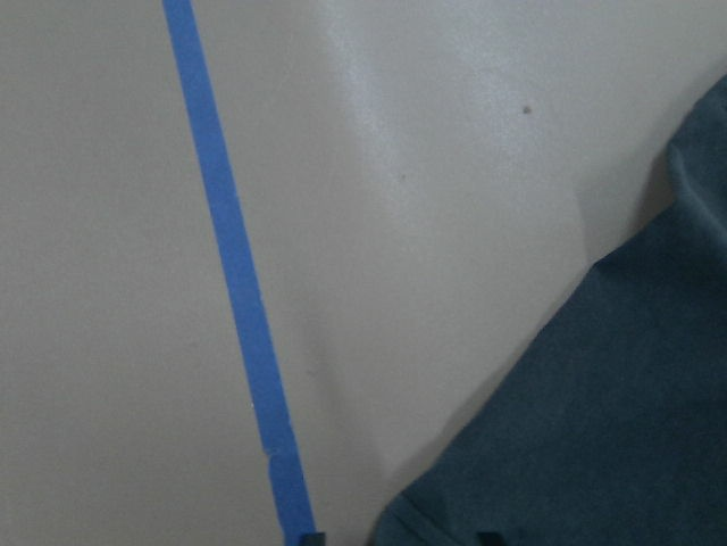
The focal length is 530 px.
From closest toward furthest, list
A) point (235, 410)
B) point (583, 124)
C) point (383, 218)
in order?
point (235, 410) < point (383, 218) < point (583, 124)

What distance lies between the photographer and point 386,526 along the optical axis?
0.520ft

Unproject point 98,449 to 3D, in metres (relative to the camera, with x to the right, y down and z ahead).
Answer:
(-0.078, 0.051, 0.155)

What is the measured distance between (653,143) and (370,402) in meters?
0.155

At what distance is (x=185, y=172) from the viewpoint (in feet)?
0.586

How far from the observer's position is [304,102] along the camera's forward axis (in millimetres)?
192

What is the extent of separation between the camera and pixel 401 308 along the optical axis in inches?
7.07

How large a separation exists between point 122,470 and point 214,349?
4.3 cm

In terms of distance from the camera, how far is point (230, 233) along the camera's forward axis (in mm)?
176

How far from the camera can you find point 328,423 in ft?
0.548

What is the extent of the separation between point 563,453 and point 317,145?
0.135 metres

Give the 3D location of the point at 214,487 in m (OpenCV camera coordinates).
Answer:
(-0.045, 0.063, 0.157)

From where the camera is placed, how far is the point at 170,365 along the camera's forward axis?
6.43 inches

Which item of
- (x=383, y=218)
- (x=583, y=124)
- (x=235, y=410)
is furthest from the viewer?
(x=583, y=124)

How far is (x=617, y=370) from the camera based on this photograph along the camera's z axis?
0.185 m

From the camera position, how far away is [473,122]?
0.202 meters

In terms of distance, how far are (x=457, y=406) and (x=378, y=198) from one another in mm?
76

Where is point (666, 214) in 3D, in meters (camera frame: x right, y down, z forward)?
(0.111, -0.023, 0.194)

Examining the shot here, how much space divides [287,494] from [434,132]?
13.5 centimetres

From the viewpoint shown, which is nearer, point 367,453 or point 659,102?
point 367,453

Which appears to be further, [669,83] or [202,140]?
[669,83]

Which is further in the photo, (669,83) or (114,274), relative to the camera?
(669,83)

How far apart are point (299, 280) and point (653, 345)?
12.8 centimetres
